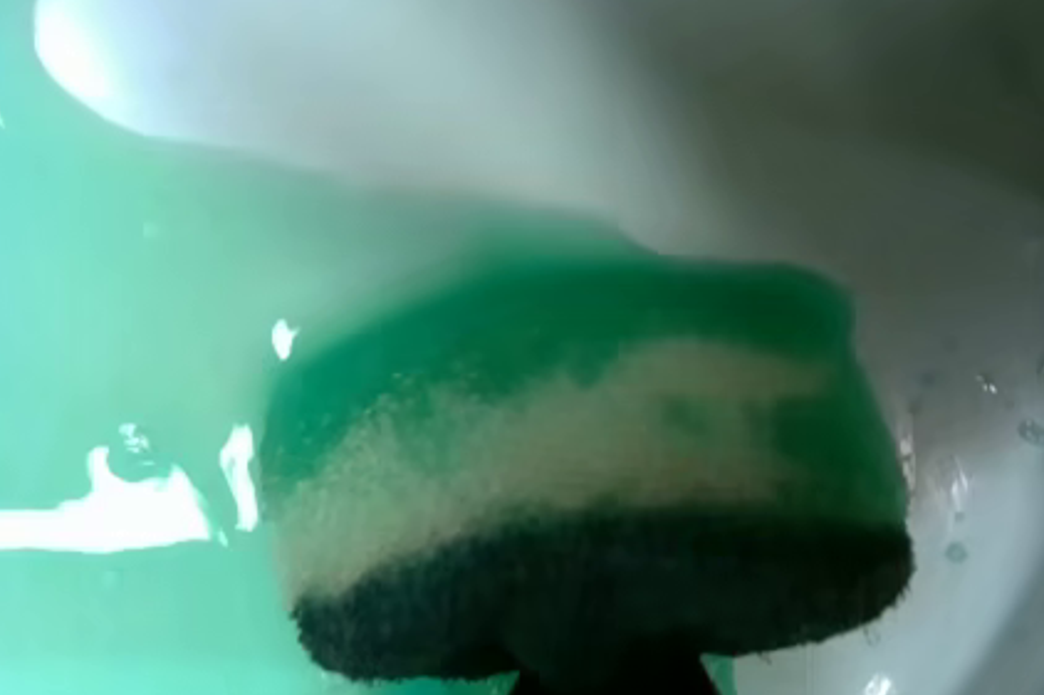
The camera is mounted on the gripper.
| the sponge @ (582, 481) measured length (inches) | 2.6 |
| the sponge @ (582, 481) est. width (inches) | 1.6 |
| distance between the white plate @ (884, 112) and the sponge @ (582, 481) (inches) | 1.8 |
| depth of the sponge @ (582, 481) (inches) | 3.0 |
